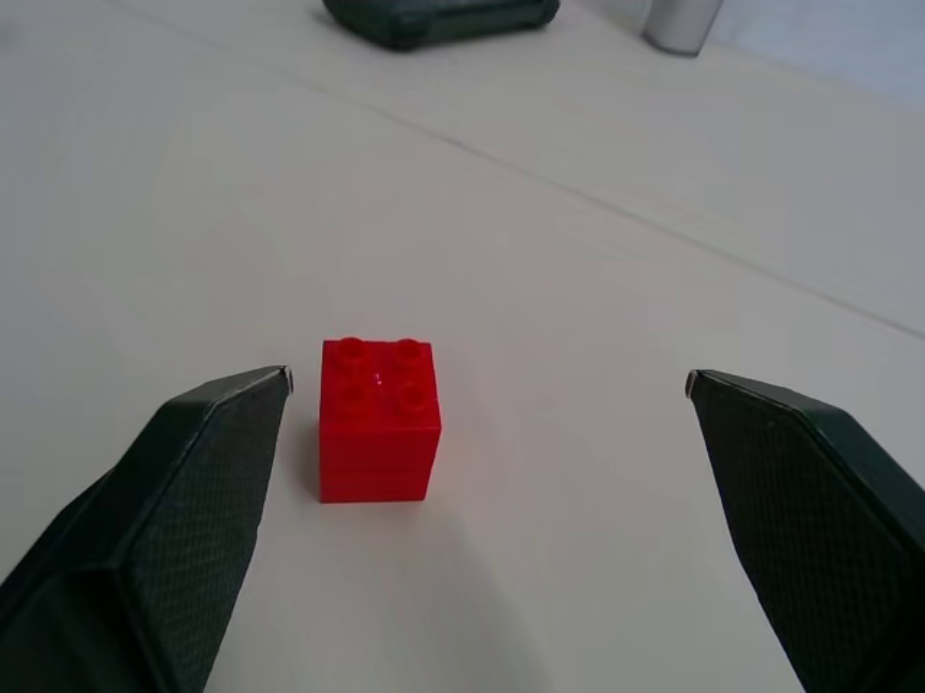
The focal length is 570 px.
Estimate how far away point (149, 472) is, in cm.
6.1
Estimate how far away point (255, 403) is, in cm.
8.4
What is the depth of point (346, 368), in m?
0.15
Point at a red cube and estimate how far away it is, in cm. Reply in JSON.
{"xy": [379, 420], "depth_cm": 14.1}
